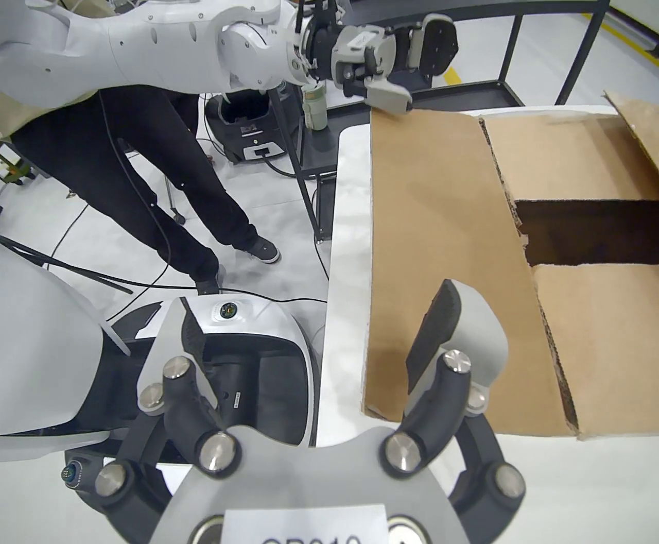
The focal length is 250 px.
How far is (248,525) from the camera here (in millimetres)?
55

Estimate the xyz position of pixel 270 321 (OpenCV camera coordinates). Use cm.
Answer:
(-12.7, 12.2, 67.3)

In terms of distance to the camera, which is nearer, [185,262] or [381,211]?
[381,211]

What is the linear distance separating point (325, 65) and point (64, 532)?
1735 millimetres

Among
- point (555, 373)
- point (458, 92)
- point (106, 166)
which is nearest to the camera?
point (555, 373)

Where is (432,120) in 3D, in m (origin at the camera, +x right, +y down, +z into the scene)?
(0.128, -0.174, 0.262)

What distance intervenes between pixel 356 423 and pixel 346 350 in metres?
0.085

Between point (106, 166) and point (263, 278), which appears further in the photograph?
point (263, 278)

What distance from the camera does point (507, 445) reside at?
25.5 cm

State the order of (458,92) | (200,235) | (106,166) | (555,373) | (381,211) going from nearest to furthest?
(555,373) → (381,211) → (106,166) → (458,92) → (200,235)

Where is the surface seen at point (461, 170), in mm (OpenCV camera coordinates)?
(140, -104, 231)

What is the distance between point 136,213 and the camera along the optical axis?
748 mm

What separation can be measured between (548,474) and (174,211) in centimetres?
170.0

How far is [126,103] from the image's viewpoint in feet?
1.850

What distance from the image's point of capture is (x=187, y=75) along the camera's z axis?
0.340 m

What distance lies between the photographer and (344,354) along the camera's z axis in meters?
0.339

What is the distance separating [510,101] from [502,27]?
197.3cm

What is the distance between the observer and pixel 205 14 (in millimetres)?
274

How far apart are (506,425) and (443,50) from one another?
0.370 m

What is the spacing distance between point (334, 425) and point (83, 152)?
79.2cm

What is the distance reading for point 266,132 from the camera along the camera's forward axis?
4.245 feet

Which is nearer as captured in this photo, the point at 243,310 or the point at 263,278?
the point at 243,310

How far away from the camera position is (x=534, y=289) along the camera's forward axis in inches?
6.88
